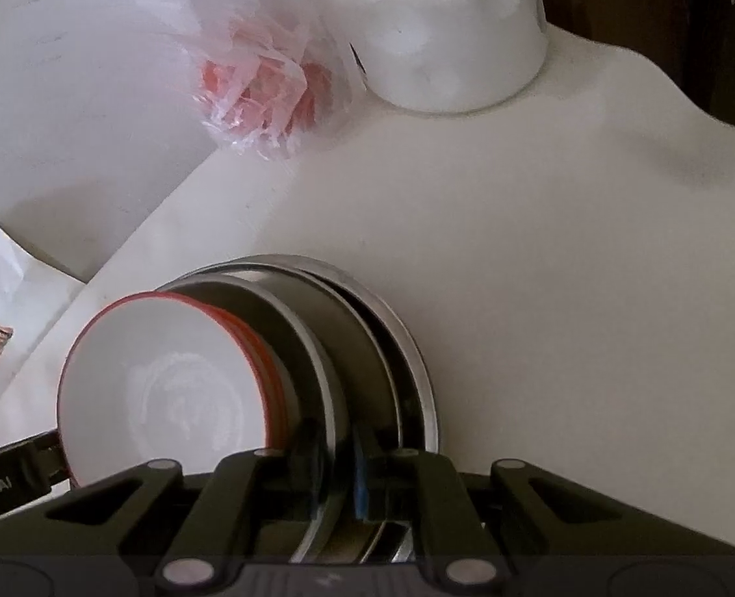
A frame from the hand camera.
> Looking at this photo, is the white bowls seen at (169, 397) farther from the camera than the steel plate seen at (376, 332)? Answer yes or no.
no
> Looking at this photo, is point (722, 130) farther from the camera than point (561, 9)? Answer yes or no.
no
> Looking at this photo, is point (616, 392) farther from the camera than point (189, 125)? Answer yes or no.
no
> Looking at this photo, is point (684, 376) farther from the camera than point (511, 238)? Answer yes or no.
no
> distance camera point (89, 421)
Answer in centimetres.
14 cm or so.
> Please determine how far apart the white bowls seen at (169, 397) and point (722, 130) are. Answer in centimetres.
It's about 27 cm.
